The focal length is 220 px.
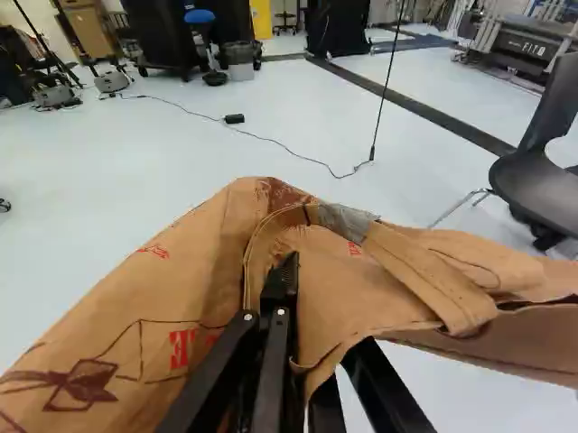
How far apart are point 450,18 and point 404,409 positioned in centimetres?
759.6

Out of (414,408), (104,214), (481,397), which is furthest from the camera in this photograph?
(104,214)

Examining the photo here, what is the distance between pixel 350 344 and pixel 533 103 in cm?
400.5

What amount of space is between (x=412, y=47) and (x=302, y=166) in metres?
4.627

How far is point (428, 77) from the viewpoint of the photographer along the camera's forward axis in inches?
121.92

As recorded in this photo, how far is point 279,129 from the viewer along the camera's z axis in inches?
82.50

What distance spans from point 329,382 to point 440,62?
5133mm

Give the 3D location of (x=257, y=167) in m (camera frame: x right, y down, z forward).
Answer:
(-0.304, -0.453, 1.683)

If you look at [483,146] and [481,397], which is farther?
[483,146]

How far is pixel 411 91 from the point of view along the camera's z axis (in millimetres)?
2719

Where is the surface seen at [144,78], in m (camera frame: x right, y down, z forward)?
(-2.334, -2.244, 3.247)

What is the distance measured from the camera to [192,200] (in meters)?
1.420

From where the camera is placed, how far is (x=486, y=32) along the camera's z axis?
3129 millimetres

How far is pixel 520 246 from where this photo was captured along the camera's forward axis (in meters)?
1.142

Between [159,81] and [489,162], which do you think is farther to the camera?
[159,81]

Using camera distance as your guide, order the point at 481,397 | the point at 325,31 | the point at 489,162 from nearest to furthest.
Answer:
the point at 481,397
the point at 489,162
the point at 325,31

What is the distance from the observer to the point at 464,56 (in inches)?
140.41

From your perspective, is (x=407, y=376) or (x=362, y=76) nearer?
(x=407, y=376)

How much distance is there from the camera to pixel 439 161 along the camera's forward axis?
169.7 cm

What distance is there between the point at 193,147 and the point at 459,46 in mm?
5326

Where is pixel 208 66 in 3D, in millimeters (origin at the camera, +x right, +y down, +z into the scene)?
(-1281, -2305, 3093)

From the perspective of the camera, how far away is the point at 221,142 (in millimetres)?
1929

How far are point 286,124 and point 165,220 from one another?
4.882 feet
